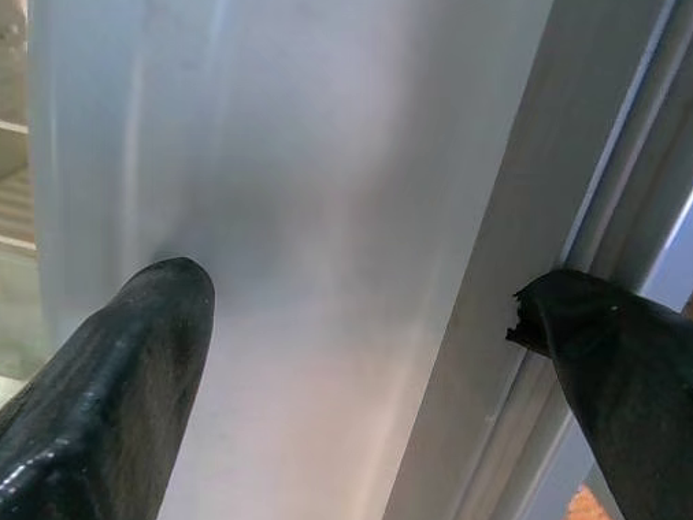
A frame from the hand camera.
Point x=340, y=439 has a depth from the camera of 14.3 cm.
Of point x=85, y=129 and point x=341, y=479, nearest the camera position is point x=85, y=129.
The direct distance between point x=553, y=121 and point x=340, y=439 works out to 9.3 cm.
